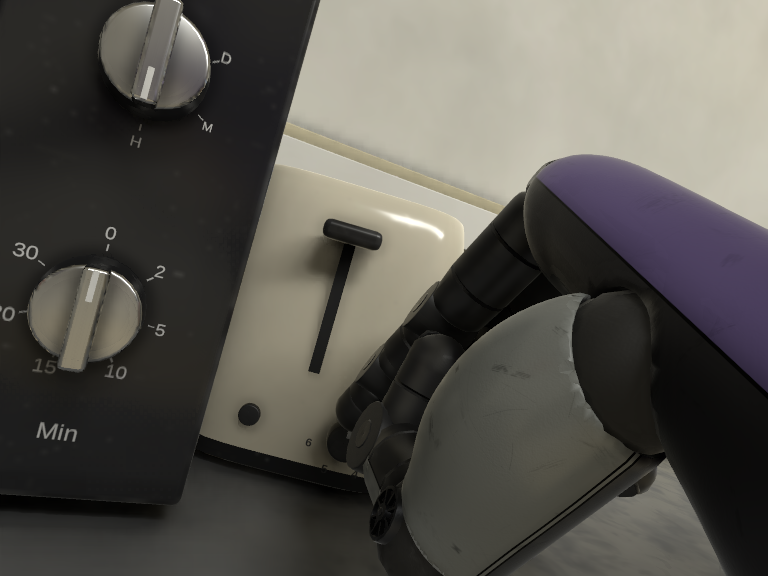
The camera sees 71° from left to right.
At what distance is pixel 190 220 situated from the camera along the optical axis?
0.23 metres

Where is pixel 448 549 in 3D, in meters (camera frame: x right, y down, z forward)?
(0.017, 0.070, 0.144)

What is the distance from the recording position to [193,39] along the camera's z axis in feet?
0.65

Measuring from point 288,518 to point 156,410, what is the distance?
0.10 metres

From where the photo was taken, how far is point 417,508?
0.15 metres

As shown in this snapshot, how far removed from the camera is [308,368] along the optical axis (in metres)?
0.33

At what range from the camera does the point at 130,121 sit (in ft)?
0.70

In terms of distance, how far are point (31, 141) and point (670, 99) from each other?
0.95m

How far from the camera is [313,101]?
0.66 m

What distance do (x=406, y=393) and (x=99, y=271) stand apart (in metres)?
0.12

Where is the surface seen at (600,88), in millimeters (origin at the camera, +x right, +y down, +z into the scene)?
(332, -306, 825)

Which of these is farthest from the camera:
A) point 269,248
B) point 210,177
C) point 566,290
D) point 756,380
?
point 269,248

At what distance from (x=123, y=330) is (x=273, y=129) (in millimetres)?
104

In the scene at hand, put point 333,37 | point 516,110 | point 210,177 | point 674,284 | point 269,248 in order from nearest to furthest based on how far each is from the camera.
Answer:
1. point 674,284
2. point 210,177
3. point 269,248
4. point 333,37
5. point 516,110

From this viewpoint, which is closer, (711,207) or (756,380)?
(756,380)

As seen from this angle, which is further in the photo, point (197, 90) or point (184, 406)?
point (184, 406)

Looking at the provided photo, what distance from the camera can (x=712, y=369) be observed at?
96 mm

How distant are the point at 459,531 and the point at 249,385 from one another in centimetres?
20.9

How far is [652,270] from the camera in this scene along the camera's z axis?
0.400 feet

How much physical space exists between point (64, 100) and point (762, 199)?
116.5 centimetres

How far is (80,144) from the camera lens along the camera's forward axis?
0.21m

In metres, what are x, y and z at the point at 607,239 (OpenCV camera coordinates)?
(0.059, -0.013, 0.142)

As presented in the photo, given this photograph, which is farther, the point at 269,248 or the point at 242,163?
the point at 269,248
